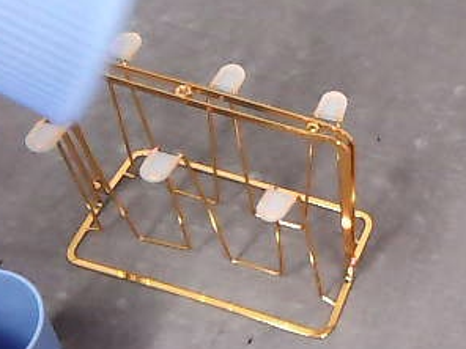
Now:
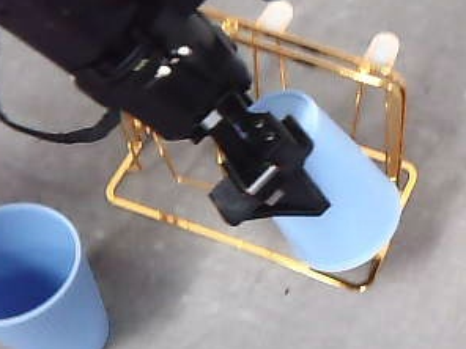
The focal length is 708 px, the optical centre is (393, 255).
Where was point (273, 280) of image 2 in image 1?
[235, 331]
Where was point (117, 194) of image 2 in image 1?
[78, 254]
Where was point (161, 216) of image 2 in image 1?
[123, 274]
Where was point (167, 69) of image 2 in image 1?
moved
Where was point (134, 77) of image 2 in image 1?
moved
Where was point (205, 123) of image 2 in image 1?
moved
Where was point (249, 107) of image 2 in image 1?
moved
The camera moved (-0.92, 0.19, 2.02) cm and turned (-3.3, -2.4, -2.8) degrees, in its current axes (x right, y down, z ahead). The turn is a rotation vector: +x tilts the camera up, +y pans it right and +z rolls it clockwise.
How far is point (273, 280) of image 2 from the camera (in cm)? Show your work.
Match in image 1: (235, 331)
Lens distortion: small
Corrected for the turn = (235, 331) rotated by (3.3, 2.4, 2.8) degrees = (264, 283)
Disparity in x = 264 - 273 = -9 px, too small to triangulate
Depth ≈ 53.9 cm
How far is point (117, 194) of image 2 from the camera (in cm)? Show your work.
Match in image 1: (78, 254)
Lens distortion: small
Corrected for the turn = (78, 254) rotated by (3.3, 2.4, 2.8) degrees = (114, 199)
Disparity in y = 199 - 194 = 5 px, too small to triangulate
Depth ≈ 56.8 cm
